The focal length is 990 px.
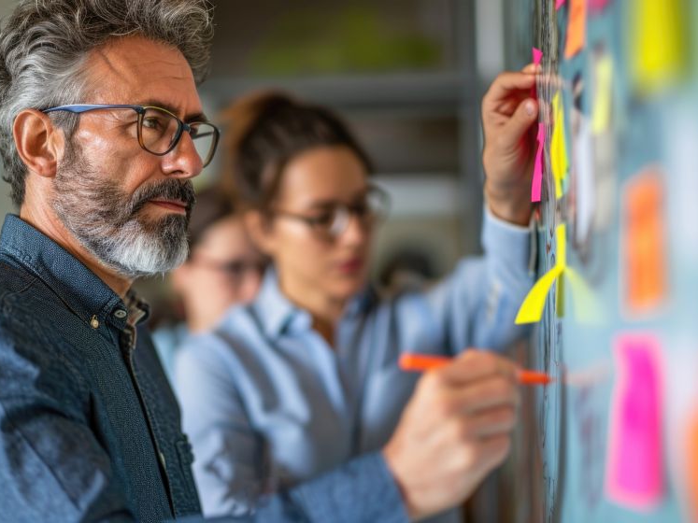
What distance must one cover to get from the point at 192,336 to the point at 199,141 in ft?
2.19

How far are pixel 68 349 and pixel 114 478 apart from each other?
5.4 inches

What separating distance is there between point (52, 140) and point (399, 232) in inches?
85.5

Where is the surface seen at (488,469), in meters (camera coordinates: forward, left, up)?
(1.20, -0.17, -0.25)

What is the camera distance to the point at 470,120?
2.35 meters

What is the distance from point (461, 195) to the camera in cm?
244

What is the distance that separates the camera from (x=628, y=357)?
556 millimetres

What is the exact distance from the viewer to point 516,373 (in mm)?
1137

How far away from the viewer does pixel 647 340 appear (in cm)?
51

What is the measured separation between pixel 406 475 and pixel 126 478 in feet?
1.38

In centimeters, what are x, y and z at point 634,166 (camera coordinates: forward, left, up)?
(51, -15, 5)

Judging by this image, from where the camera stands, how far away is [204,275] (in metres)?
2.11

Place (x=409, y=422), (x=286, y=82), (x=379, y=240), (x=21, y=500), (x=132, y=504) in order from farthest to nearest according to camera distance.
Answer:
(x=379, y=240)
(x=286, y=82)
(x=409, y=422)
(x=132, y=504)
(x=21, y=500)

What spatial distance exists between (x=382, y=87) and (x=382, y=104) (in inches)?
1.7

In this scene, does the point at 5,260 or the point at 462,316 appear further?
the point at 462,316

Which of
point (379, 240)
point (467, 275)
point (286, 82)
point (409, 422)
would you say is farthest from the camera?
point (379, 240)

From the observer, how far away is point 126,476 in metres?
0.83

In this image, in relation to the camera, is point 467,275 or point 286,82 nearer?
point 467,275

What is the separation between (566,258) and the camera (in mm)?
764

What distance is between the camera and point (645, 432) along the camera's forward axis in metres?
0.52

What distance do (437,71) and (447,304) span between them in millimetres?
982

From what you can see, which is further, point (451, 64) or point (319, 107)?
point (451, 64)

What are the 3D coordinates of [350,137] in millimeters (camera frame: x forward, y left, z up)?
(1613, -3, 202)
